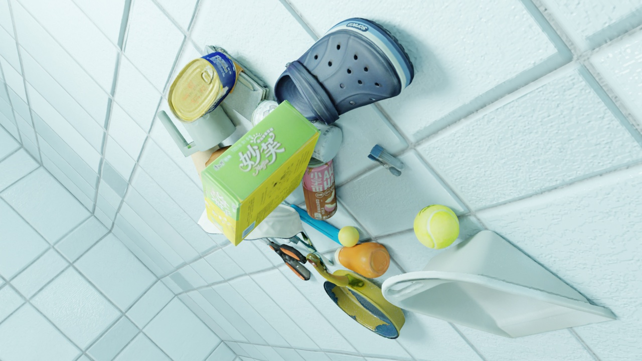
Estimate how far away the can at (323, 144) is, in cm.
73.8
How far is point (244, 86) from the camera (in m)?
0.771
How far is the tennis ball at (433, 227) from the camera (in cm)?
67.6
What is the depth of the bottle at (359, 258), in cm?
90.3
